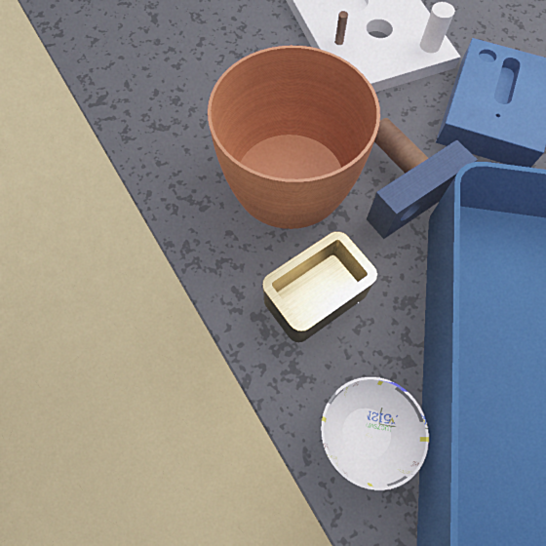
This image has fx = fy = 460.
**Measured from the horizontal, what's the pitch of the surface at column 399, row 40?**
Roughly 0 deg

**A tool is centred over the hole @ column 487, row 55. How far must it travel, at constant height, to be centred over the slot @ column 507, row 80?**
Roughly 0.04 m

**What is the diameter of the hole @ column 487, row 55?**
Roughly 0.02 m

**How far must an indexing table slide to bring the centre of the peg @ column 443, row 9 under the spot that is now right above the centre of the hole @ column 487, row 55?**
Roughly 0.06 m

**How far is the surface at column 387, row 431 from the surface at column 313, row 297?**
Roughly 0.13 m

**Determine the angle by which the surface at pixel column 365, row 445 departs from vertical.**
Roughly 90 deg

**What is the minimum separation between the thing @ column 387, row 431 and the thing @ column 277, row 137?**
Roughly 0.15 m

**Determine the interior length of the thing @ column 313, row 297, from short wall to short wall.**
Roughly 0.08 m

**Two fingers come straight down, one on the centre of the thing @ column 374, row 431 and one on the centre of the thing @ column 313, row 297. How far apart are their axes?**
Roughly 0.13 m

